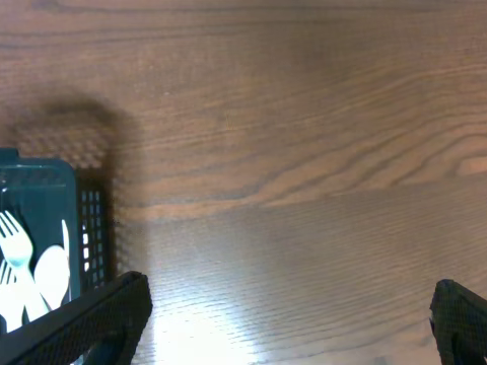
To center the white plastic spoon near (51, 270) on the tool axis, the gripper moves 23 centimeters to the left and 14 centimeters down.
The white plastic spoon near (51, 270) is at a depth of 32 centimeters.
